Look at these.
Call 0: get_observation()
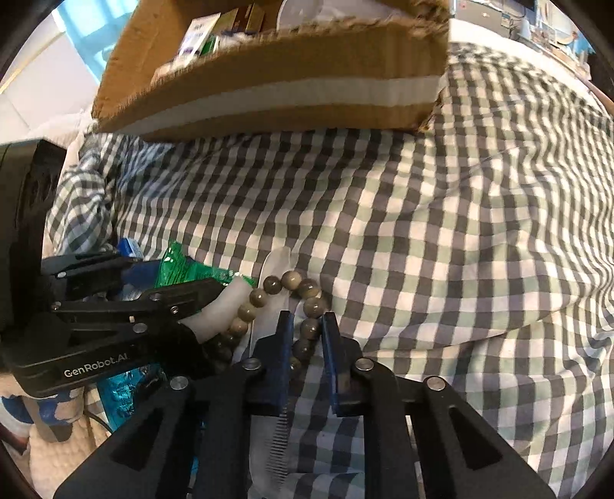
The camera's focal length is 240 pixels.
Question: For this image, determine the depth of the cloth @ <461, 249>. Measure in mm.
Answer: 113 millimetres

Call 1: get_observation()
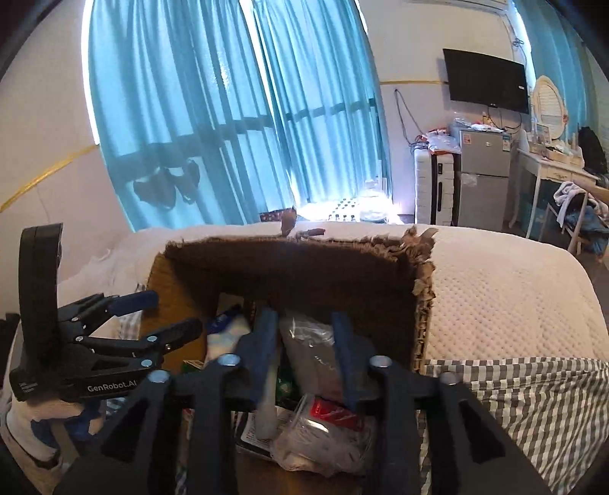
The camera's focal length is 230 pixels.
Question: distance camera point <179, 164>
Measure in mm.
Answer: 1003 millimetres

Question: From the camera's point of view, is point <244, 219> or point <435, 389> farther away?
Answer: point <244, 219>

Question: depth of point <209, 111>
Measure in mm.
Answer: 1107 millimetres

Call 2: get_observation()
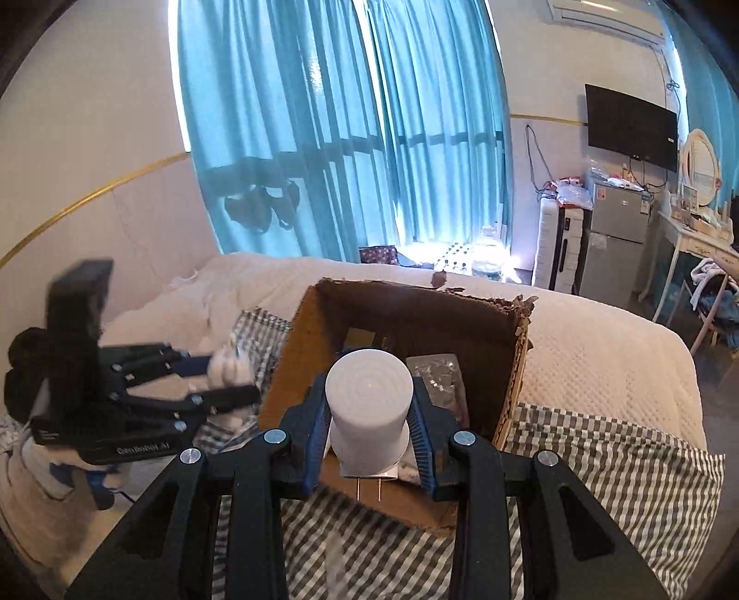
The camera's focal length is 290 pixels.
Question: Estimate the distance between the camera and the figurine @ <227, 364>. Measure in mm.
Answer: 191 millimetres

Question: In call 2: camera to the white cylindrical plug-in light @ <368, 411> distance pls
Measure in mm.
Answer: 99 millimetres

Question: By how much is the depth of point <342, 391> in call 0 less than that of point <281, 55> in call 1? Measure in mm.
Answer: 1358 millimetres

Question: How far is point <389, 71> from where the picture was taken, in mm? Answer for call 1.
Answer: 1255 millimetres

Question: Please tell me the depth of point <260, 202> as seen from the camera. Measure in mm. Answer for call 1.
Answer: 1676 millimetres

